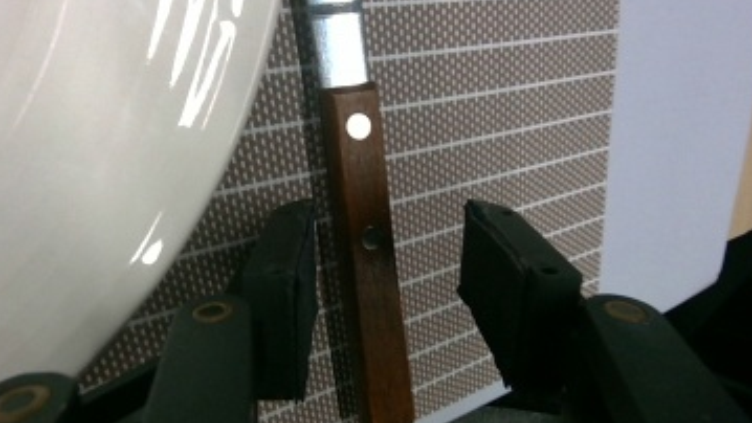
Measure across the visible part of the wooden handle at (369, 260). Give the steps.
Physical size ≈ 1.4 cm
Edges: (340, 264), (395, 258)
Size in the image = √((395 − 340)² + (264 − 258)²) = 55 px
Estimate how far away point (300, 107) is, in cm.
11.0
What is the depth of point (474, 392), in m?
0.159
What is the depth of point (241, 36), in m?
0.066
